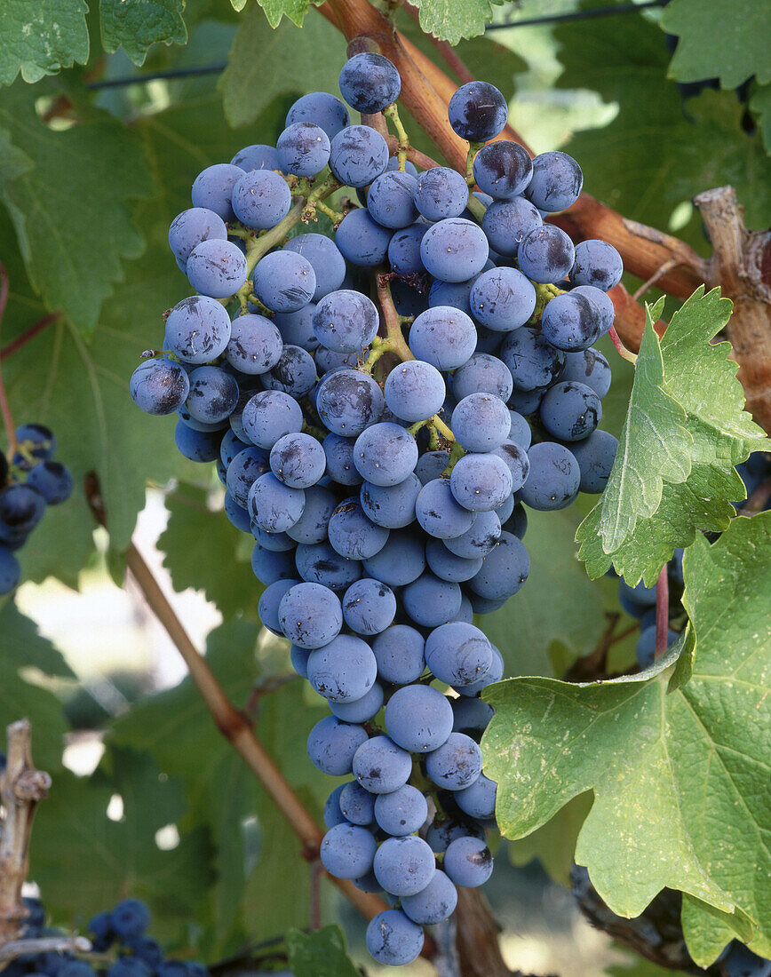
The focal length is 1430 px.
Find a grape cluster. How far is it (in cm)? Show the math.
Pixel: (391, 443)
Edges: (370, 54), (411, 957)
Apparent size = √((411 - 370)² + (957 - 54)²) = 904 px
Actual size ≈ 19.4 cm
Distance from the camera = focal length × actual size / apparent size = 1430 × 19.4 / 904 = 30.7 cm
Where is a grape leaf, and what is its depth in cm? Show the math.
Pixel: (705, 451)
Edges: (644, 580), (729, 302)
Apparent size = √((729 - 644)² + (580 - 302)²) = 291 px
Actual size ≈ 6.3 cm
Distance from the camera = focal length × actual size / apparent size = 1430 × 6.3 / 291 = 31.0 cm
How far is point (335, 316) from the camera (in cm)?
29.1
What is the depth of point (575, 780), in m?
0.32
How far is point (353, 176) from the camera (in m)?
0.31
